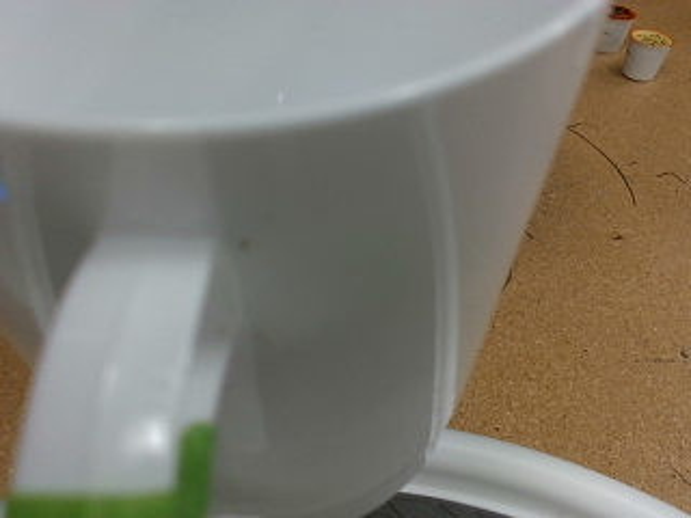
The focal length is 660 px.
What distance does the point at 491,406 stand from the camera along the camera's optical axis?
1.323 ft

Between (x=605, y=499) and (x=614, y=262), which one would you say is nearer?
(x=605, y=499)

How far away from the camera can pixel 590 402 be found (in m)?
0.41

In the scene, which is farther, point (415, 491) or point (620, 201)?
point (620, 201)

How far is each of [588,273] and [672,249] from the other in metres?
0.08

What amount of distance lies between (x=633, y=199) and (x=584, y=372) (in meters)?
0.21

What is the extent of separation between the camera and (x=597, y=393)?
415 millimetres

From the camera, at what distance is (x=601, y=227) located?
539 mm

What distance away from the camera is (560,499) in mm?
166

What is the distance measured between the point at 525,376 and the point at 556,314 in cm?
6.4

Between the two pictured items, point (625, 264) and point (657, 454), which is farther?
point (625, 264)

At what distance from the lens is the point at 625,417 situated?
15.89 inches

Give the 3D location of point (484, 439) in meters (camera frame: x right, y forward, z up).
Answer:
(0.033, 0.172, -0.047)

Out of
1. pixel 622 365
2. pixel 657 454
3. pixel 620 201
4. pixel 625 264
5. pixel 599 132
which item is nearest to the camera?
pixel 657 454

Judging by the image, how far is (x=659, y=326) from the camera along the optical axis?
46.1 centimetres

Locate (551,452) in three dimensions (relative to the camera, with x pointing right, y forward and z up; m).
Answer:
(0.112, 0.383, -0.111)

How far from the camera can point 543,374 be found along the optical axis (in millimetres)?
424

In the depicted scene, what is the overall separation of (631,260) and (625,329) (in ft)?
0.25

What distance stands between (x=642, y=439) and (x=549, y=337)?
85 millimetres

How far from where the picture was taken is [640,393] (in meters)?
0.42

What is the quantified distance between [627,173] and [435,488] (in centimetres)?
50.0

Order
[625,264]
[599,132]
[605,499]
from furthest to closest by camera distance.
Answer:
[599,132] → [625,264] → [605,499]

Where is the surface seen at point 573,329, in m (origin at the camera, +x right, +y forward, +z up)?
(0.148, 0.454, -0.048)
